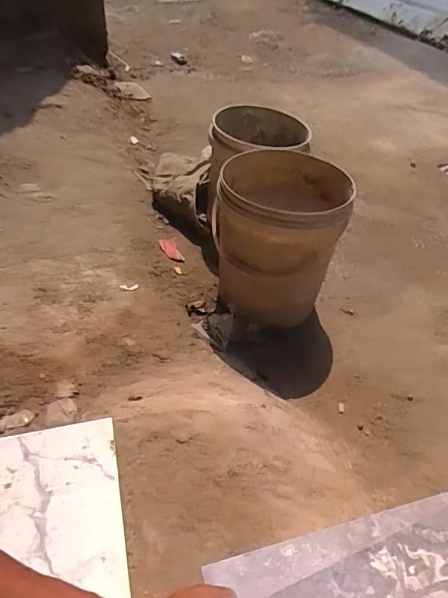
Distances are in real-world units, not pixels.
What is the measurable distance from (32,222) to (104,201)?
27.9 centimetres

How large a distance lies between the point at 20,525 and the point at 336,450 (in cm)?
61.2

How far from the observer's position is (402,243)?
62.15 inches

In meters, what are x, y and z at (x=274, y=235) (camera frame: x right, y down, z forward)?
(0.114, -0.143, 1.035)

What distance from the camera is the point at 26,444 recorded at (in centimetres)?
67.6

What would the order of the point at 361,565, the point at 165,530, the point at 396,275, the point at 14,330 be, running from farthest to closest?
the point at 396,275 → the point at 14,330 → the point at 165,530 → the point at 361,565

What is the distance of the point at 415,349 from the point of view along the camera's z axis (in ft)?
4.022

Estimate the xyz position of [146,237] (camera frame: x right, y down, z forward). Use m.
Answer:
(-0.240, -0.190, 1.414)

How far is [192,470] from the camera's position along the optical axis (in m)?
0.723

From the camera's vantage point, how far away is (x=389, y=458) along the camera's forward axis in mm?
968

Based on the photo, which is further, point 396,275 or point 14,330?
point 396,275

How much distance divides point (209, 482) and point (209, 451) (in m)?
0.053

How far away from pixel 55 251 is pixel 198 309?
0.407 m

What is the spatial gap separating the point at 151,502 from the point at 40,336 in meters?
0.442

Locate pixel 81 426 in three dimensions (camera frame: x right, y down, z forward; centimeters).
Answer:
(-22.1, 19.6, 70.9)

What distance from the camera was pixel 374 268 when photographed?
142.0 cm

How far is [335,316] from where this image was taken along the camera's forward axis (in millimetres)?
1284

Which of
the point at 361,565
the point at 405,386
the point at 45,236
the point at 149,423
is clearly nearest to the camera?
the point at 361,565

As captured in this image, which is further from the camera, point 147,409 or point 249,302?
point 249,302

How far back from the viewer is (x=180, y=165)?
68.08 inches

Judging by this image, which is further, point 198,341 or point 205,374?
point 198,341

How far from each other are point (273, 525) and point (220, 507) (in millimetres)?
94

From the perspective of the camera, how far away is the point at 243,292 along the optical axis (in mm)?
1168
